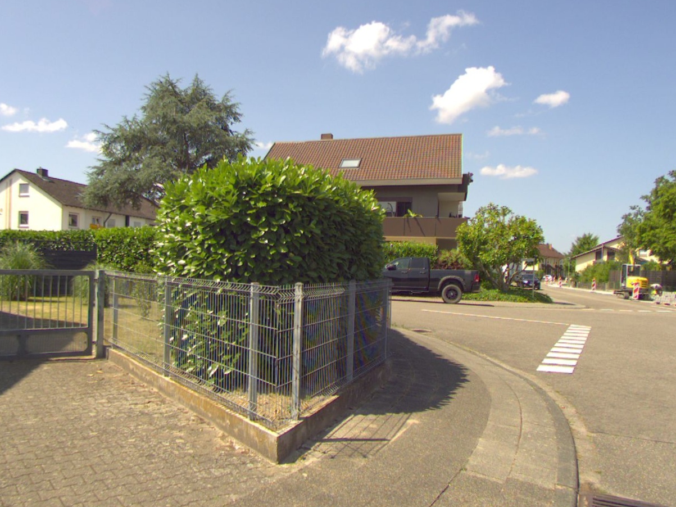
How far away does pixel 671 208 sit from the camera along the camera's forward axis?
4149cm

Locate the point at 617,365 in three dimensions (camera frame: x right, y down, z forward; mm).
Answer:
(4375, 1718, 9632)

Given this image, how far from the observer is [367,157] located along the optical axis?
39.3 m

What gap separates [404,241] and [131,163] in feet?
54.1

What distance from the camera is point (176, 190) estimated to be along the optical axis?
6.07m

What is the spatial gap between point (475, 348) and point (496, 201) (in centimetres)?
2160

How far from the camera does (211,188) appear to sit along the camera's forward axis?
221 inches

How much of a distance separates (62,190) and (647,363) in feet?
171

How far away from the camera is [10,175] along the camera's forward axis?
48.2 metres

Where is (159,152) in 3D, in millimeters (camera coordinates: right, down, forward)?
(-10732, -5901, 32587)

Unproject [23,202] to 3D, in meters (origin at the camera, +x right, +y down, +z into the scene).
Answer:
(-28.93, -4.57, 47.87)

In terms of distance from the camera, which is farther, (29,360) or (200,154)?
(200,154)

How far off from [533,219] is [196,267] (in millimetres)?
28695

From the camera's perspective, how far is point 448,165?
3676 cm

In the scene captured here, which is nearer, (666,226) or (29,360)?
(29,360)

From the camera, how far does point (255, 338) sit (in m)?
5.07

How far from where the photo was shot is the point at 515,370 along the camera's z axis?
8932mm

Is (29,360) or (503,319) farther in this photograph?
(503,319)

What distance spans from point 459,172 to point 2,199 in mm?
40581

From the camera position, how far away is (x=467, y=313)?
18645 millimetres

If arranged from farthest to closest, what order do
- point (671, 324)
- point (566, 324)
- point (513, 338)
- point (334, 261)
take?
point (671, 324)
point (566, 324)
point (513, 338)
point (334, 261)

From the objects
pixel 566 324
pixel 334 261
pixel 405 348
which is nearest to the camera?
pixel 334 261

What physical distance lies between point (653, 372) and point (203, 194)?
23.9ft
